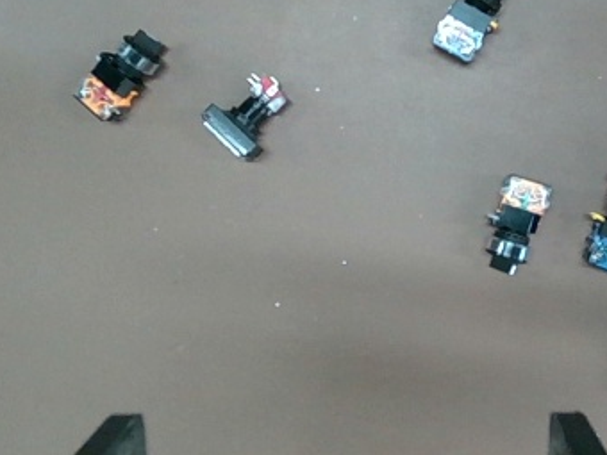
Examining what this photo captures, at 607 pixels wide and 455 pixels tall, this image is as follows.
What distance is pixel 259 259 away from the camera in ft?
1.946

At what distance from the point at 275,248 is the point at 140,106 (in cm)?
16.6

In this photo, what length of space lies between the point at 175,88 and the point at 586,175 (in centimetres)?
34.7

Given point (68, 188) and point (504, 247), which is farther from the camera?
point (68, 188)

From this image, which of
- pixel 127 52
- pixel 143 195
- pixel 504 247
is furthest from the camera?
pixel 143 195

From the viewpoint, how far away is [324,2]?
1.832 feet

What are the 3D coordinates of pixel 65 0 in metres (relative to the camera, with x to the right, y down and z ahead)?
(-0.199, -0.191, 0.598)

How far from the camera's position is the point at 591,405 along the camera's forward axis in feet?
1.822

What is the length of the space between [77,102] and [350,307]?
0.289m

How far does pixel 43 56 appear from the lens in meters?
0.607

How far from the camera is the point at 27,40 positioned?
0.608m

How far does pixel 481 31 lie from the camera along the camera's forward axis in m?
0.515

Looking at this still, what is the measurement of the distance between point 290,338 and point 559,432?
46.7cm

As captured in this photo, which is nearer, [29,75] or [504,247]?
[504,247]

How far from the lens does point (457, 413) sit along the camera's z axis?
577mm

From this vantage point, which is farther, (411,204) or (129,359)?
(129,359)

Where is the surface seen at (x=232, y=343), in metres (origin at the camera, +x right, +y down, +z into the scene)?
(-0.058, 0.098, 0.606)

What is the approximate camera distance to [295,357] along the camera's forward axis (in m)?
0.597

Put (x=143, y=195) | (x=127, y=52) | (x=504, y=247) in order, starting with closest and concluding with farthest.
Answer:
(x=504, y=247) < (x=127, y=52) < (x=143, y=195)

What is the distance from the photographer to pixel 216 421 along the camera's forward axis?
617mm

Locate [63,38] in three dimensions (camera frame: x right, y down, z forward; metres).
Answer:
(-0.201, -0.161, 0.603)

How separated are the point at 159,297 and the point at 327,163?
184mm

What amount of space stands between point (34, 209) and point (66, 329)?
10.7cm
